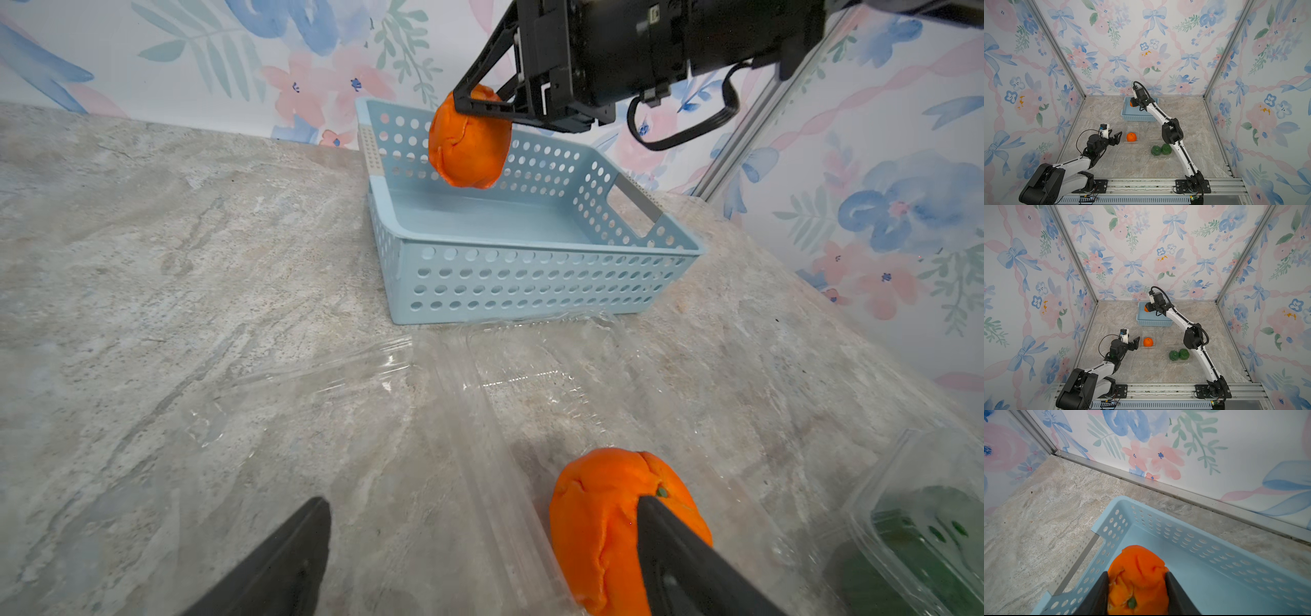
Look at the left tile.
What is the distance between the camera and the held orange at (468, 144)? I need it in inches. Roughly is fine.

The camera is 10 inches from the held orange at (468, 144).

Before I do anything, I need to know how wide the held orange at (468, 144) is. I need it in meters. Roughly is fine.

I'd estimate 0.07 meters.

